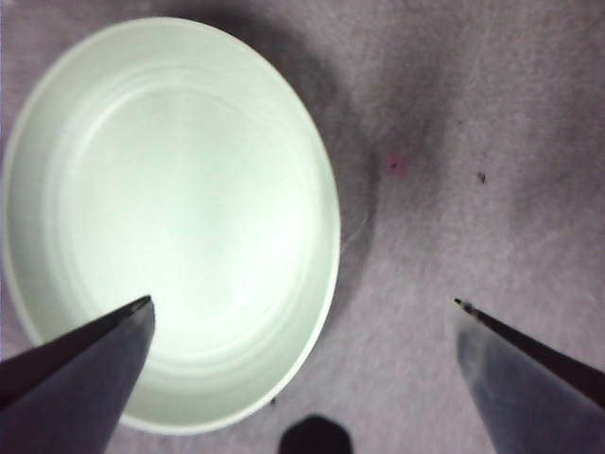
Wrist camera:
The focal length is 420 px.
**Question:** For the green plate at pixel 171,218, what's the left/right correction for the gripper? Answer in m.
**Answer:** Left 0.077 metres.

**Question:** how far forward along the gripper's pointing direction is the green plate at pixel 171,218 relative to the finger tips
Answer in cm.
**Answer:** 10.7 centimetres.

